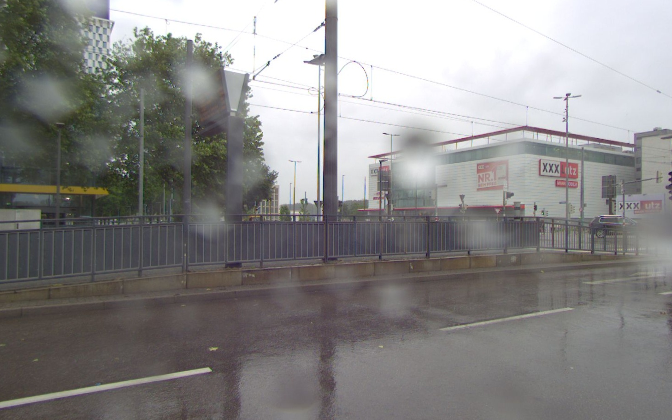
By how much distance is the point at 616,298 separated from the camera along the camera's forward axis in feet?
52.3

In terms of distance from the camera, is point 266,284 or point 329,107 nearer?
point 266,284

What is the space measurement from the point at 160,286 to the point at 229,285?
114cm

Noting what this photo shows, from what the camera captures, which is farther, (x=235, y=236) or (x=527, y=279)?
(x=527, y=279)

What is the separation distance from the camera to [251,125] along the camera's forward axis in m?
39.0

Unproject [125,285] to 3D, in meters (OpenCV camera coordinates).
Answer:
(-3.34, 1.15, 7.05)

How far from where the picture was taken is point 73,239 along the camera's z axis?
6.75 m

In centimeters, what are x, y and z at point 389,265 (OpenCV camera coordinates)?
(115, 116, 1000)

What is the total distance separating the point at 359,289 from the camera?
893 centimetres

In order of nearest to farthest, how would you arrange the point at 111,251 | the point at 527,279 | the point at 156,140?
the point at 111,251 → the point at 527,279 → the point at 156,140

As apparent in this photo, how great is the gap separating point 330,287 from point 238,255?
1.80m

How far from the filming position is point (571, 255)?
13.9m

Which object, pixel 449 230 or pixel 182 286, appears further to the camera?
pixel 449 230

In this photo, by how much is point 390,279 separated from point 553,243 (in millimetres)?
6949

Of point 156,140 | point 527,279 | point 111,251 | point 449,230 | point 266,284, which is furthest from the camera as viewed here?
point 156,140

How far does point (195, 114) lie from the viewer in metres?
9.54

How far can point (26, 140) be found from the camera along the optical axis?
2952 centimetres

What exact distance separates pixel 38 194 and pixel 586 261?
53053 mm

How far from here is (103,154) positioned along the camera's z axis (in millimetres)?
34024

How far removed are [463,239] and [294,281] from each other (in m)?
5.21

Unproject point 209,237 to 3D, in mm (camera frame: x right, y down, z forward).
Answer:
(-2246, 463, 7973)

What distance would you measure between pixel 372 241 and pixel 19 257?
6.47 m

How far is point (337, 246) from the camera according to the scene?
949 centimetres
